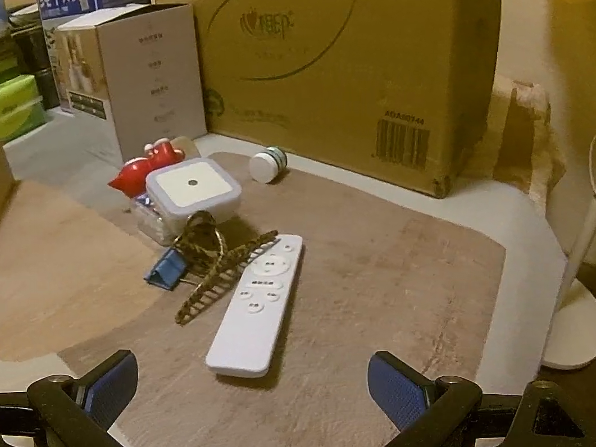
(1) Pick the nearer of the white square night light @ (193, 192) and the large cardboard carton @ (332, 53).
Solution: The white square night light, by the look of it.
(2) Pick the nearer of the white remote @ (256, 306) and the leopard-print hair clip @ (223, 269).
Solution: The white remote, by the look of it.
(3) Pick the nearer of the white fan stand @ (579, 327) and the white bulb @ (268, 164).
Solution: The white bulb, by the look of it.
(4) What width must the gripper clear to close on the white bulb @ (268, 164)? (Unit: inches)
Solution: About 1.7 inches across.
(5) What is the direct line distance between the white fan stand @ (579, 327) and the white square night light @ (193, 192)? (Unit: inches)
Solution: It comes to 36.5 inches.
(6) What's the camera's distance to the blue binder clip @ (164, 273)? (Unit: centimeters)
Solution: I'd estimate 31.6 centimeters.
